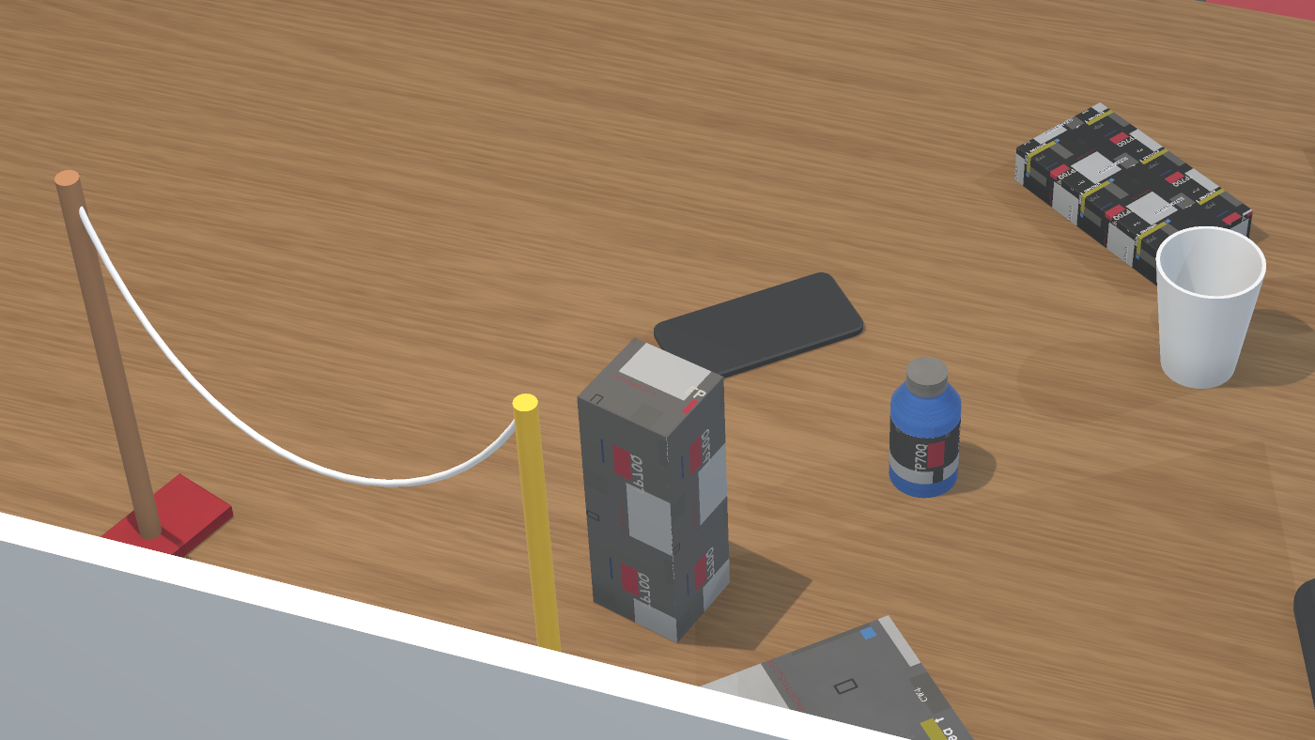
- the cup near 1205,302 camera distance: 2.12 meters
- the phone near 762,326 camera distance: 2.25 meters
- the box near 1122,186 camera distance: 2.31 meters
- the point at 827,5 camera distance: 2.56 meters
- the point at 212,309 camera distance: 2.30 meters
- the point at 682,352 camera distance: 2.23 meters
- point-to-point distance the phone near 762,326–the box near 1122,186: 0.32 meters
